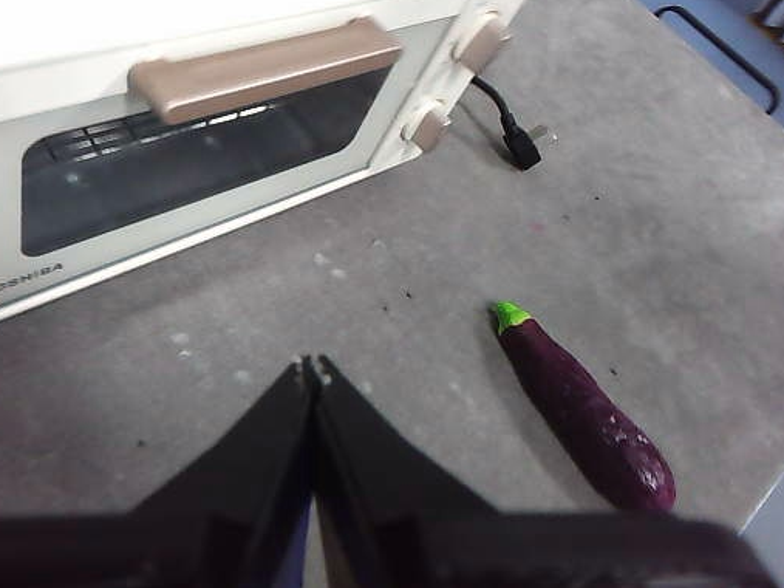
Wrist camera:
Question: Should the TCP slide left or right to align with the eggplant at column 603, row 441?
[1] left
[2] right
Answer: 2

Question: Vertical misalignment, gripper frame, to the eggplant at column 603, row 441: how much and which way?
[1] down 20.8 centimetres
[2] up 20.8 centimetres
Answer: 1

Question: How far does the TCP still need to travel forward to reach the level of the eggplant at column 603, row 441?
[1] 3.1 centimetres
[2] 13.1 centimetres
[3] 6.3 centimetres
[4] 27.1 centimetres
Answer: 4

